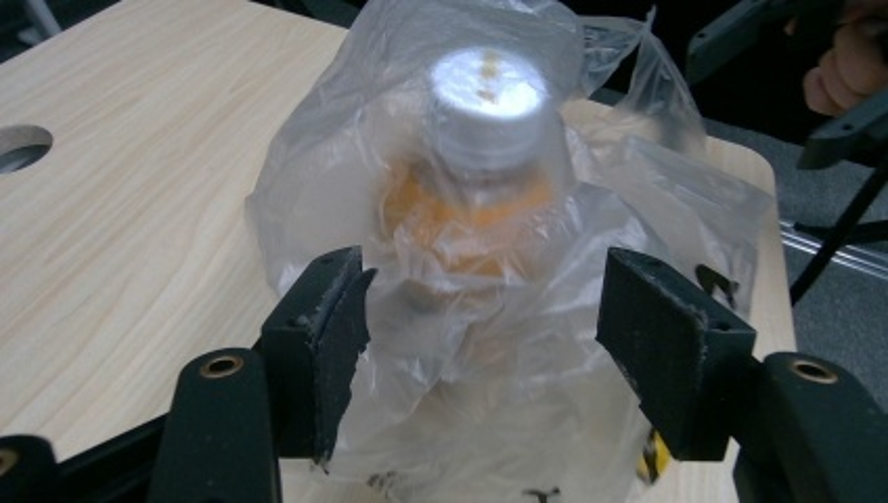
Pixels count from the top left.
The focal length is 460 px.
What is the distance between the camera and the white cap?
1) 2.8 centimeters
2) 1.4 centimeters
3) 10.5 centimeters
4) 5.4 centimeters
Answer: 3) 10.5 centimeters
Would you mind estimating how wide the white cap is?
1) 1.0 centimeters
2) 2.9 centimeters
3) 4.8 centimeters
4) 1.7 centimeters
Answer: 2) 2.9 centimeters
